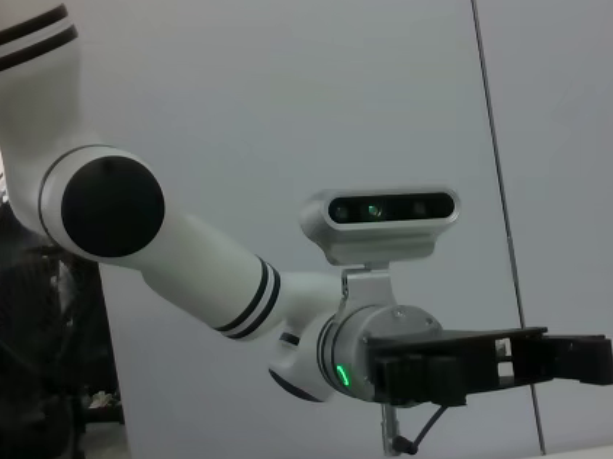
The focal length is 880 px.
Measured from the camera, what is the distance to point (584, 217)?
2.782 feet

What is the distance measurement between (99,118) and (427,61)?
0.331 m

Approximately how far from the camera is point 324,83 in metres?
0.867

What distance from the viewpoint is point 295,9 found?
0.865 metres

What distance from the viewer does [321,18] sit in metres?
0.863

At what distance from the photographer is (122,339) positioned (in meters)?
0.893

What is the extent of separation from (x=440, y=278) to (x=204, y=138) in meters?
0.274

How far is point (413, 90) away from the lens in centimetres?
85.8

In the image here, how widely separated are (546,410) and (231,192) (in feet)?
1.257

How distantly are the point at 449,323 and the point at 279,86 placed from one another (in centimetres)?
29.0

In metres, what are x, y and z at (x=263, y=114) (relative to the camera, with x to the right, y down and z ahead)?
(-0.043, -0.115, 0.877)

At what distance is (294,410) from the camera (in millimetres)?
883

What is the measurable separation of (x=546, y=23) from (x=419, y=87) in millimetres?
139

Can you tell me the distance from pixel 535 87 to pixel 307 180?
0.243m

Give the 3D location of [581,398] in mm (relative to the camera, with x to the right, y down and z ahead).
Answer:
(274, 169, 868)

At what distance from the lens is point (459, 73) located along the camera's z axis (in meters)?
0.852

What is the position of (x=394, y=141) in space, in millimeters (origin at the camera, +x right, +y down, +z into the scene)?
(87, -87, 864)

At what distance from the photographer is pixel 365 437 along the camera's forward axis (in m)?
0.878
